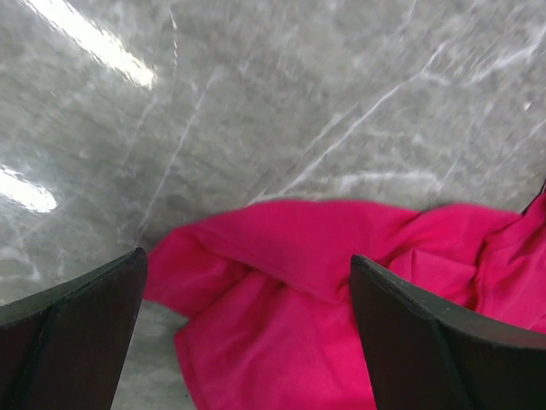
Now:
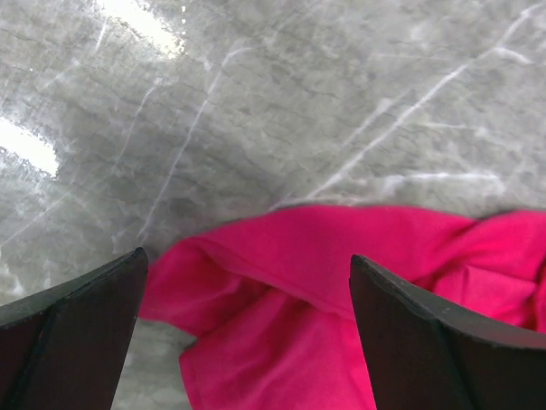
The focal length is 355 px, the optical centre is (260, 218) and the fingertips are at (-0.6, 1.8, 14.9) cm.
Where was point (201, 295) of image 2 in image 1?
[192, 277]
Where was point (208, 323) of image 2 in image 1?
[198, 304]
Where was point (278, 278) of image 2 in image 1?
[259, 260]
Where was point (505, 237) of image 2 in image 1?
[445, 226]
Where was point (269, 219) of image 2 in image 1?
[248, 212]
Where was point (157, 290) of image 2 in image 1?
[156, 275]
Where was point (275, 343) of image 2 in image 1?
[257, 320]
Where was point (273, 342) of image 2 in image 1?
[255, 319]
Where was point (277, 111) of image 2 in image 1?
[251, 123]
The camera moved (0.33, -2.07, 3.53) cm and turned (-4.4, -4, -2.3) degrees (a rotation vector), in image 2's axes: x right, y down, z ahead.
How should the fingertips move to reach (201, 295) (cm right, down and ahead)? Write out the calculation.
Same point in image 1: (192, 277)
Lens distortion: small
With the camera's turn undone = (192, 277) rotated by (4.4, 4, 2.3) degrees = (216, 247)
Shift in y = 247 − 295 = -48 px
Pixels from centre = 247 − 218 = 29 px
Depth = (focal length × move down − pixels from centre × move ahead) / shift = (355 × (-2.07) − 29 × 3.53) / (-48) = (-734.85 − 102.37) / (-48) = -837.22 / (-48) = 17.4 cm
Right of the camera = (x − centre x) × depth / focal length = (201 − 260) × 17.4 / 355 = -2.9 cm
Down from the camera = (y − centre y) × depth / focal length = (295 − 218) × 17.4 / 355 = 3.8 cm
From the fingertips = (right, down, depth) − fingertips = (-2.9, 3.8, 17.4) − (-0.6, 1.8, 14.9) = (-2.3, 2.0, 2.5) cm
Between the fingers? no
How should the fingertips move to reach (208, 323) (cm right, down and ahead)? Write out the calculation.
Same point in image 1: (198, 304)
Lens distortion: small
With the camera's turn undone = (198, 304) rotated by (4.4, 4, 2.3) degrees = (221, 273)
Shift in y = 273 − 323 = -50 px
Pixels from centre = 273 − 218 = 55 px
Depth = (focal length × move down − pixels from centre × move ahead) / shift = (355 × (-2.07) − 55 × 3.53) / (-50) = (-734.85 − 194.15) / (-50) = -929 / (-50) = 18.6 cm
Right of the camera = (x − centre x) × depth / focal length = (208 − 260) × 18.6 / 355 = -2.7 cm
Down from the camera = (y − centre y) × depth / focal length = (323 − 218) × 18.6 / 355 = 5.5 cm
From the fingertips = (right, down, depth) − fingertips = (-2.7, 5.5, 18.6) − (-0.6, 1.8, 14.9) = (-2.1, 3.7, 3.7) cm
Between the fingers? no
